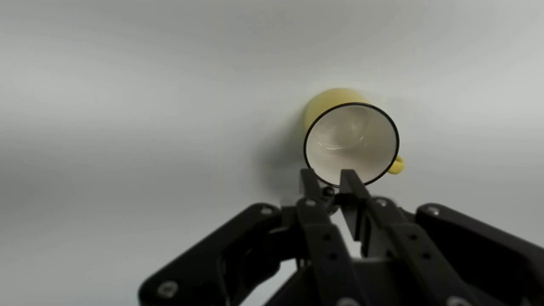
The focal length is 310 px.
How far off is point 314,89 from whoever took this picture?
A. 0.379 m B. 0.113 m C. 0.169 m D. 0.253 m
A
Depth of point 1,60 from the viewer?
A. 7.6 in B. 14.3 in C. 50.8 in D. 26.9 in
B
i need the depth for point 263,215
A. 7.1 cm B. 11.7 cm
B
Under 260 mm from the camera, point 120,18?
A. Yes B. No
B
